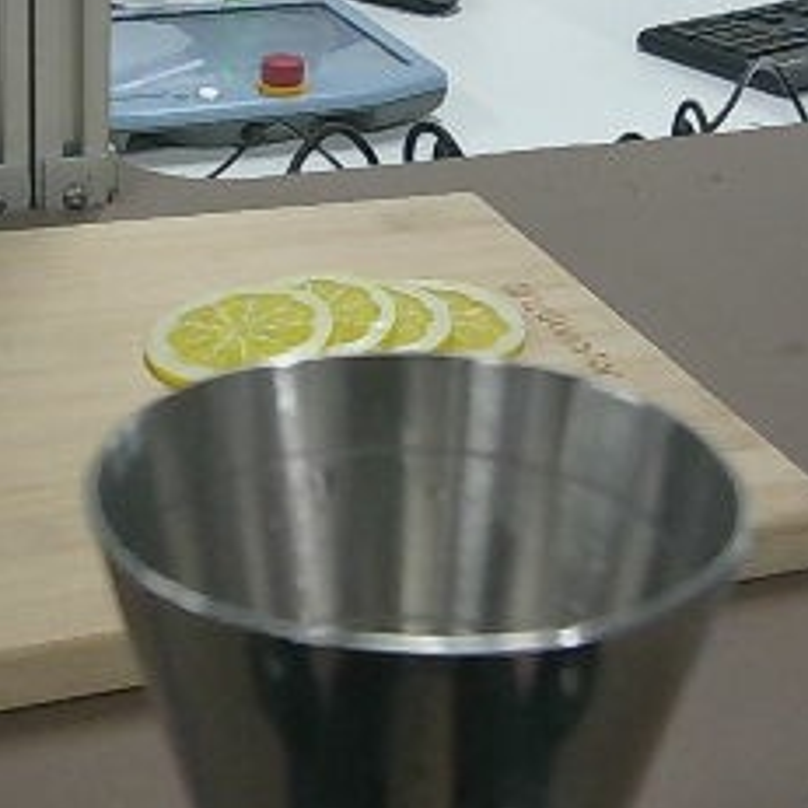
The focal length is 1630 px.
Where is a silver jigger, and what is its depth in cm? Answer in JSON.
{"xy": [421, 582], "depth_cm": 14.5}
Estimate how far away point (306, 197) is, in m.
0.672
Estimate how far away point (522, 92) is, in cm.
116.4
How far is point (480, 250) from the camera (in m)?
0.593
